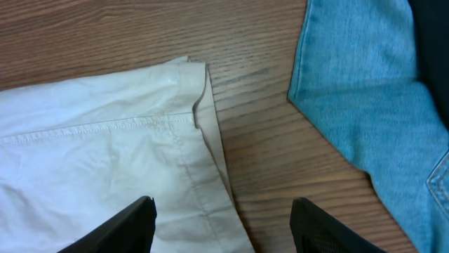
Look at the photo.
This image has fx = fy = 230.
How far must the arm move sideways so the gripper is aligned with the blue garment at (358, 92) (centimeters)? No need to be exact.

right: 13

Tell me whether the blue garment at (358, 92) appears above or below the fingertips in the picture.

above

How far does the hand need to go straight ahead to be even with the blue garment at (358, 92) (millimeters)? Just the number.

138

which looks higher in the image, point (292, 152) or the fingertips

point (292, 152)

